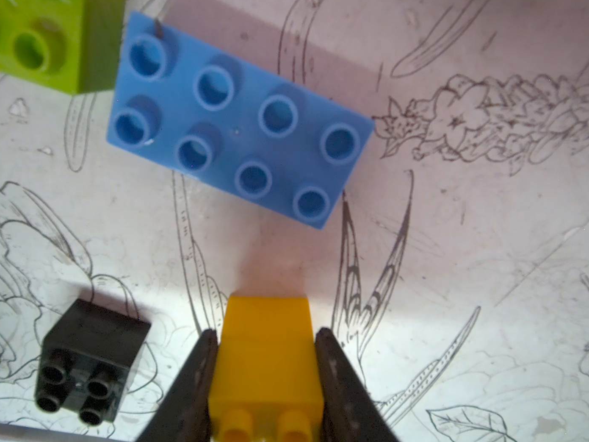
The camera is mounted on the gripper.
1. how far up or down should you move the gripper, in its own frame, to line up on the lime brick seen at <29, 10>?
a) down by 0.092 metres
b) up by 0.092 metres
b
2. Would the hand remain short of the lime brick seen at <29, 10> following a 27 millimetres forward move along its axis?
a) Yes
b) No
b
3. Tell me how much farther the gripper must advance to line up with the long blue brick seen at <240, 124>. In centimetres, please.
0.8 centimetres
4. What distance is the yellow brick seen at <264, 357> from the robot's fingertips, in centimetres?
0.9 centimetres
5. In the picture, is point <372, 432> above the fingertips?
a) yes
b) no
b
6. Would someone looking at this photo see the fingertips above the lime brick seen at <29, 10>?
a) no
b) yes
a
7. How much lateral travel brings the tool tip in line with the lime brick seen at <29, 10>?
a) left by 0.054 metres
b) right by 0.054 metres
a
